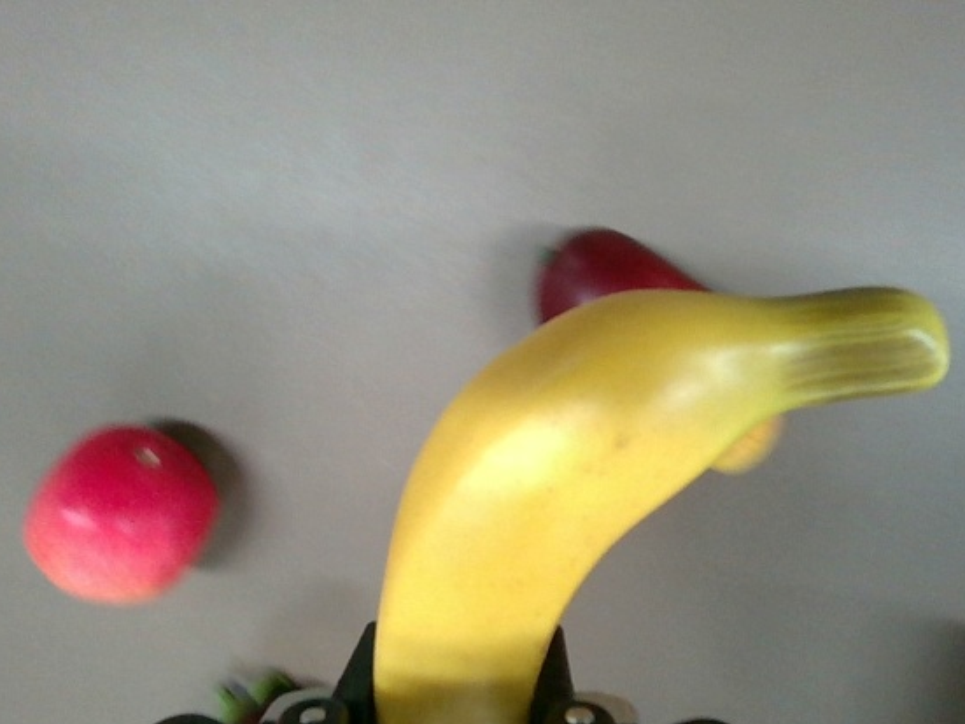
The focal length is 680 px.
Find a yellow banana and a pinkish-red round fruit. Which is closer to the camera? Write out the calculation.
Yellow banana: at (629, 393), depth ≈ 10.4 cm
Pinkish-red round fruit: at (123, 512), depth ≈ 28.4 cm
Comparison: 10.4 < 28.4
Answer: yellow banana
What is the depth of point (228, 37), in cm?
29.1
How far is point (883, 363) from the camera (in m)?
0.105
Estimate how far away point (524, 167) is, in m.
0.297
